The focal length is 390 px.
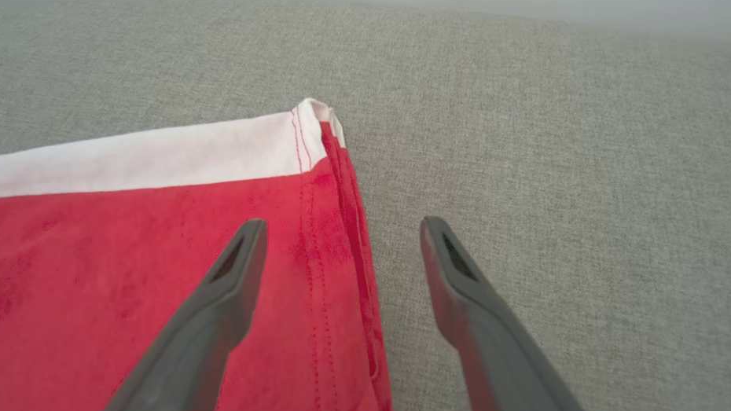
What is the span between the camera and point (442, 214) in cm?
16.4

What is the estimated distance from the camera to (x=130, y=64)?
0.744 ft

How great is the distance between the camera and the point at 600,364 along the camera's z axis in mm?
133

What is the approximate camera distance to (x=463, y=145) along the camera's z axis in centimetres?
18.1

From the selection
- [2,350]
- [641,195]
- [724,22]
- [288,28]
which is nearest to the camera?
[2,350]

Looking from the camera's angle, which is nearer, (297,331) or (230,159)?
(297,331)

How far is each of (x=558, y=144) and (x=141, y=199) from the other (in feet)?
0.62

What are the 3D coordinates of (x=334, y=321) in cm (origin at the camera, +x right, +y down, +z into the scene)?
(-1.1, 4.3, 13.9)

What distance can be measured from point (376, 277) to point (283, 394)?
5.4 centimetres

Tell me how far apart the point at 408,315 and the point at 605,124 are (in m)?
0.13

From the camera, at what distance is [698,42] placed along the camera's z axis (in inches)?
8.46

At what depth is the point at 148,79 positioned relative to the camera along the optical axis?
0.716 feet

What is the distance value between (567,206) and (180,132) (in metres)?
0.17

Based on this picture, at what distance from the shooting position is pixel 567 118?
187mm

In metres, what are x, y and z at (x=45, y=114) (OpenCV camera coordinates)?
(-0.181, -0.052, 0.209)

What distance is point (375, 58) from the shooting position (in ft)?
0.71

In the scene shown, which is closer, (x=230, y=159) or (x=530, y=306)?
(x=530, y=306)

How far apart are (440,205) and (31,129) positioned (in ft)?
0.74

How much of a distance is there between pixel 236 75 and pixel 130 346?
15.0 centimetres

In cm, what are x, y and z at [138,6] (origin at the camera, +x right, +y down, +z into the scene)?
(-15.7, -13.8, 26.2)

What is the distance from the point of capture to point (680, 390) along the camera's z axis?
0.13 meters

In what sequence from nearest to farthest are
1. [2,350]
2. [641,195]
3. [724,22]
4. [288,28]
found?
[2,350] < [641,195] < [288,28] < [724,22]
